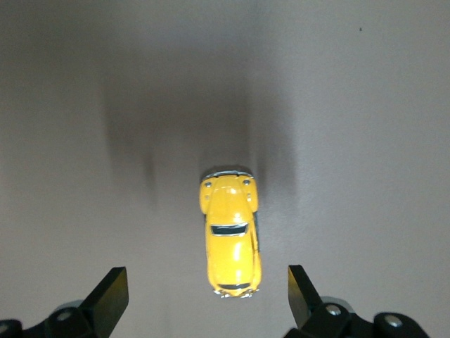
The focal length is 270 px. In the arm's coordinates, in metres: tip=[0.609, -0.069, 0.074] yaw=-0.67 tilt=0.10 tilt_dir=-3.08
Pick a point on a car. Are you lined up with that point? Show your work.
Car: at (230, 236)
Spot straight below the gripper: (214, 246)
Gap right in the image ~ 0.011 m
Gap up in the image ~ 0.009 m
Image right, in the arm's axes = (cos(yaw), sin(yaw)) = (cos(-0.67), sin(-0.67)) = (0.784, -0.621)
Image up, in the arm's axes = (-sin(yaw), cos(yaw)) = (0.621, 0.784)
Move = gap right * image right + gap up * image up = 0.011 * (0.784, -0.621) + 0.009 * (0.621, 0.784) = (0.014, 0.000) m
New position = tip + move = (0.609, -0.069) + (0.014, 0.000) = (0.623, -0.069) m
Distance to move = sqrt(0.014**2 + 0.000**2) = 0.014 m
Lined up (within 0.02 m)? 0.014 < 0.02, so yes
